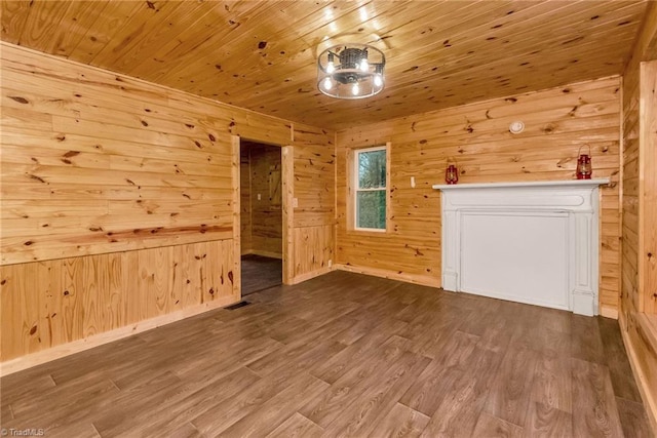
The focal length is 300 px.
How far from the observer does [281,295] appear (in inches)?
153

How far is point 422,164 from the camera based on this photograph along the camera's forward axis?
13.9 ft

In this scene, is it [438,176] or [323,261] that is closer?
[438,176]

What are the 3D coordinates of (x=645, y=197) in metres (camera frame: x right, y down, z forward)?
(2.13, -0.14, 2.01)

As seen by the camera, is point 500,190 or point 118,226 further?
point 500,190

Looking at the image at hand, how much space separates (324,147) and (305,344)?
330 cm

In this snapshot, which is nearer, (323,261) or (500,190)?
(500,190)

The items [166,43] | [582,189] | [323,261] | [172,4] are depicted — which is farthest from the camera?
[323,261]

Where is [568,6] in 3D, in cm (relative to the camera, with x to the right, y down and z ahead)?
(147, -131, 184)

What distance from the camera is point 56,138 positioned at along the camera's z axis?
238cm

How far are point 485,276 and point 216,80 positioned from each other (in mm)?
3792

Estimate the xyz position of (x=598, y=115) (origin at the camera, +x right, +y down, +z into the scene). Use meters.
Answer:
(2.76, -1.06, 3.06)

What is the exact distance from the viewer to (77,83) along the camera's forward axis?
247 centimetres

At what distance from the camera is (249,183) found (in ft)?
23.9

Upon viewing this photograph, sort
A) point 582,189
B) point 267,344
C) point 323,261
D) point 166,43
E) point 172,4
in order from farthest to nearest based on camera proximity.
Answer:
point 323,261 > point 582,189 > point 267,344 > point 166,43 > point 172,4

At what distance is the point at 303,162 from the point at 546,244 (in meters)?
3.30

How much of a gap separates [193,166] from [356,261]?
9.61 ft

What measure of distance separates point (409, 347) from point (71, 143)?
3.25m

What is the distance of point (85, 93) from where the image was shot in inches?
99.0

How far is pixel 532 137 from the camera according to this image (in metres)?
3.42

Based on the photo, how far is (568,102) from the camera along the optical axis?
10.5 ft

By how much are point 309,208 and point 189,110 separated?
2.18 meters

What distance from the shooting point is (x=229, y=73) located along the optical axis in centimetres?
272
